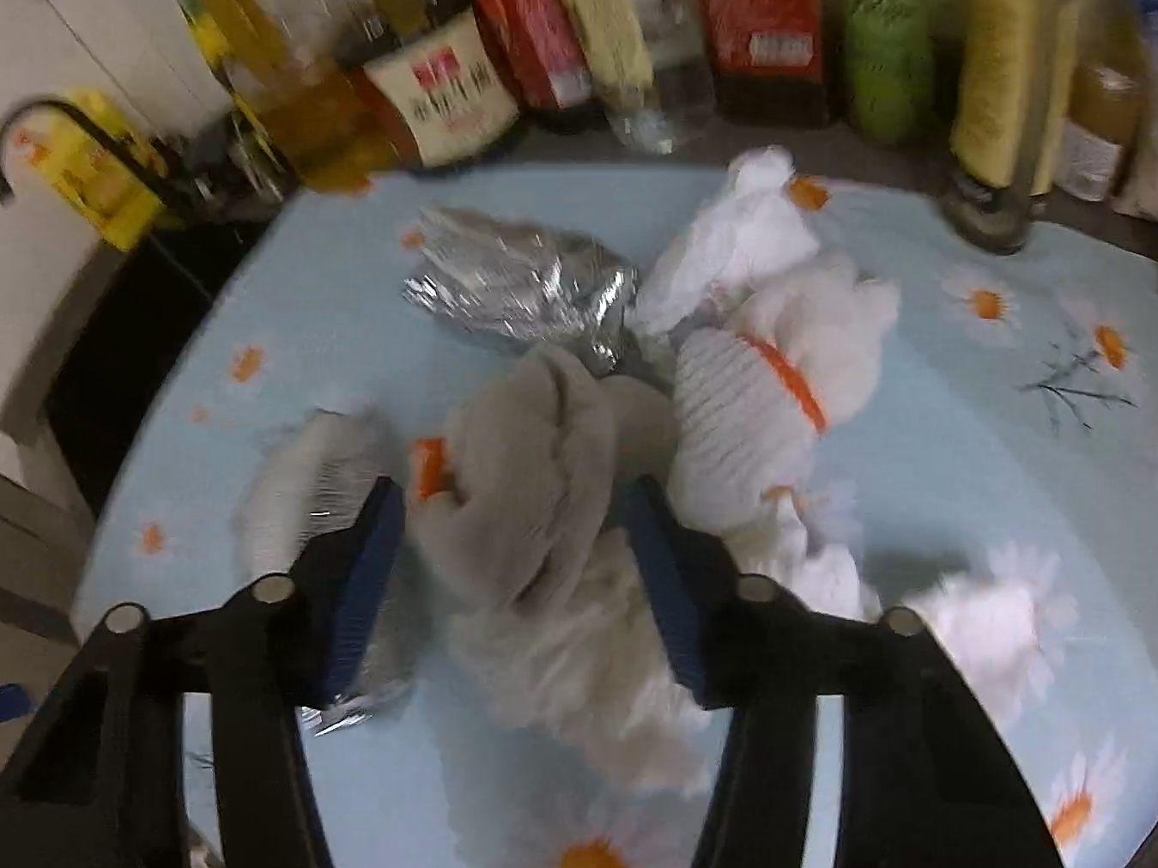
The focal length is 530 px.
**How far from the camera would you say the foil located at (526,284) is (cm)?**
19.3 centimetres

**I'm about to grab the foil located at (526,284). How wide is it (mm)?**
46 millimetres

